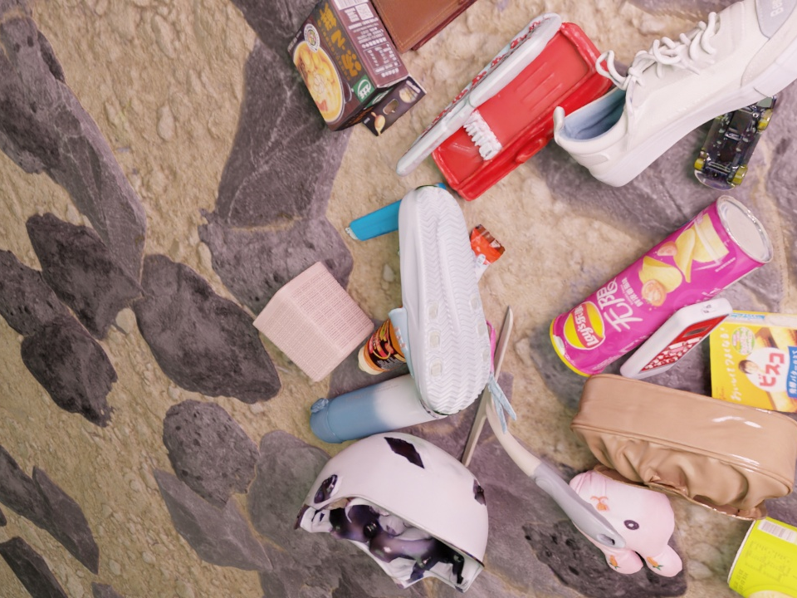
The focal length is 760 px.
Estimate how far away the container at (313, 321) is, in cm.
95.3
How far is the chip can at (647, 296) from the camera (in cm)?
70.6
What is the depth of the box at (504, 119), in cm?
70.0
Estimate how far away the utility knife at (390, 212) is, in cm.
86.1
